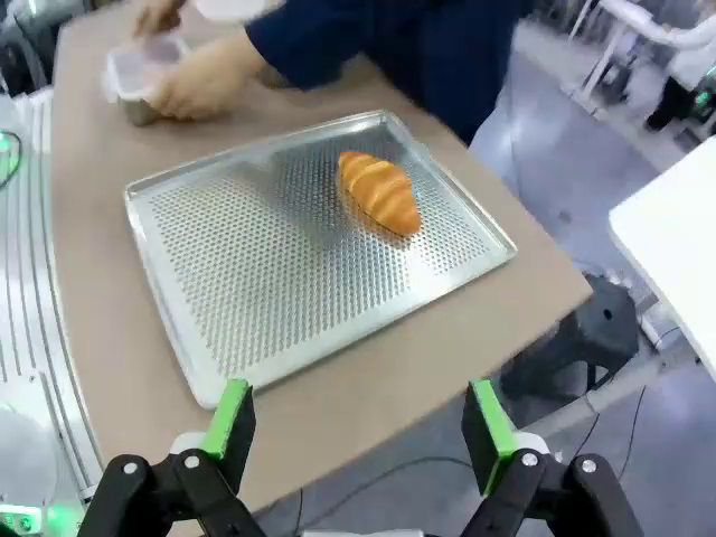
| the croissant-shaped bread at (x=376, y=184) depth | 458 mm |
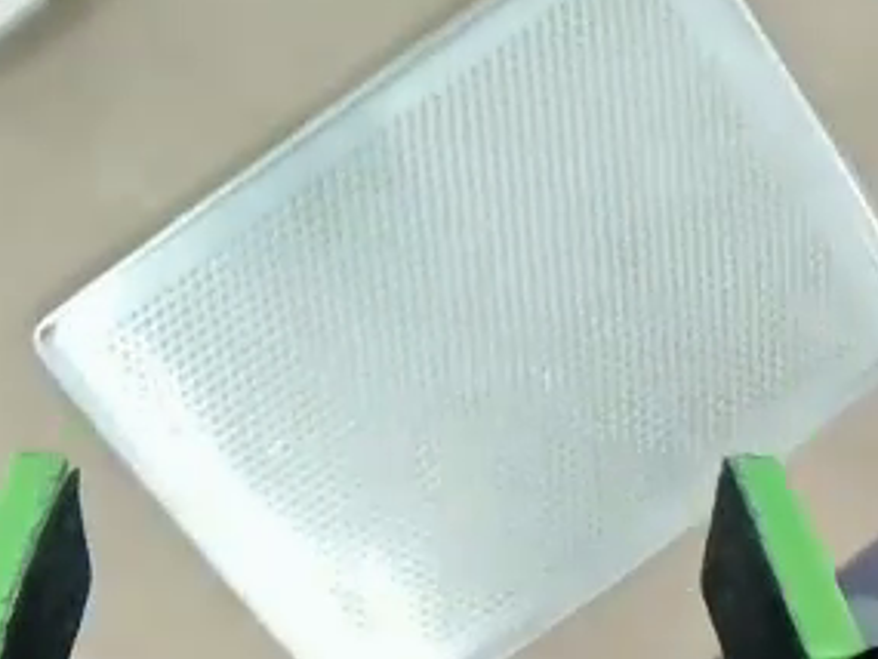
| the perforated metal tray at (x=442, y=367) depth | 578 mm |
